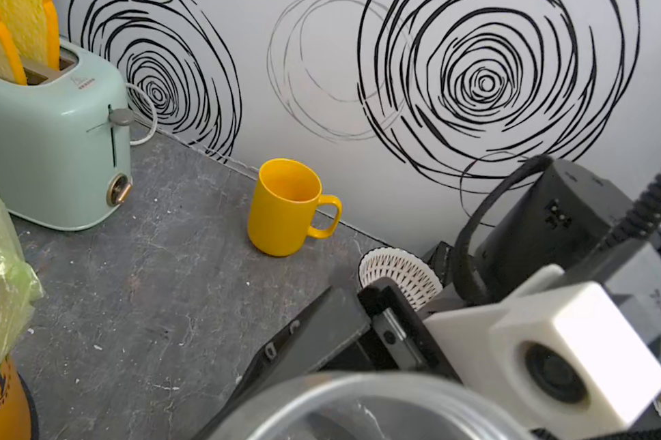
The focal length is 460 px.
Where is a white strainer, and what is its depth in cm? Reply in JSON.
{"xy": [385, 262], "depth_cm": 58.9}
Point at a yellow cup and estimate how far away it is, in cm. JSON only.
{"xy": [276, 231], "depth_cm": 57.9}
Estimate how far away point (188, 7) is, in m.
0.65
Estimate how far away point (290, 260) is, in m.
0.62
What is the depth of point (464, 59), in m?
0.57
